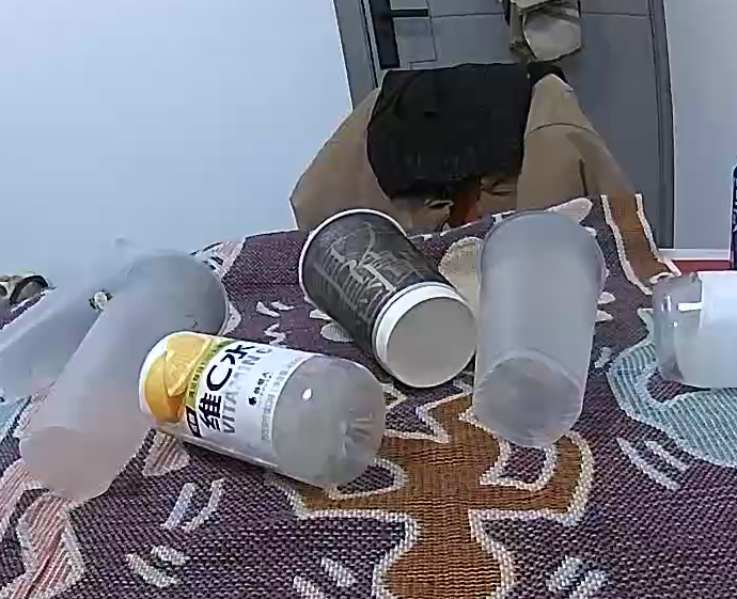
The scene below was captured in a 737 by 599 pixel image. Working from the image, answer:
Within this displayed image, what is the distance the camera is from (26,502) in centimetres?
33.5

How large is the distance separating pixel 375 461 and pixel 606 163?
2.358ft

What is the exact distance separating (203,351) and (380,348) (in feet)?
0.337

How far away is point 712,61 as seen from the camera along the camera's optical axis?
1401mm

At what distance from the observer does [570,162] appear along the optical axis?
89.1 cm

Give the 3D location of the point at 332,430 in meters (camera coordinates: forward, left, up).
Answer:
(0.296, 0.016, -0.060)

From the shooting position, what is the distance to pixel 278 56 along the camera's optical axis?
1.719 meters

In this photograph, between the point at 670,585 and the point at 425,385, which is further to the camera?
the point at 425,385

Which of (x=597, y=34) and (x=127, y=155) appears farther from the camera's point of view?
(x=127, y=155)

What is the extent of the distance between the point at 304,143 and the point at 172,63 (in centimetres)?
44.4

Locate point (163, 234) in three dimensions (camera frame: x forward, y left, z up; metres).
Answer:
(1.902, 0.602, 0.212)

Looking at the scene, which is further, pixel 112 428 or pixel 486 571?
pixel 112 428

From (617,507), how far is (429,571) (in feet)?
0.307

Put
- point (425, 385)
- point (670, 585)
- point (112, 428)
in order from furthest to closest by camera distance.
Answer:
point (425, 385) → point (112, 428) → point (670, 585)

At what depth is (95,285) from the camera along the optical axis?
498 millimetres

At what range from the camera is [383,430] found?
0.326 m

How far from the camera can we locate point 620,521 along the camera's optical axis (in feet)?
0.868

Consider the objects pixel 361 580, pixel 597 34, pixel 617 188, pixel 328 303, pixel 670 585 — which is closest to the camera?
pixel 670 585

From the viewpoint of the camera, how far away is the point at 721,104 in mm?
1405

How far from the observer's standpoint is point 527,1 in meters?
1.507

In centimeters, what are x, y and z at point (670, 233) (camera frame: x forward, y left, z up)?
(185.3, -91.0, 24.2)

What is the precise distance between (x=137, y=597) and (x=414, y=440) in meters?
0.164

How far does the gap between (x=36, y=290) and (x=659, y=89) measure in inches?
76.16
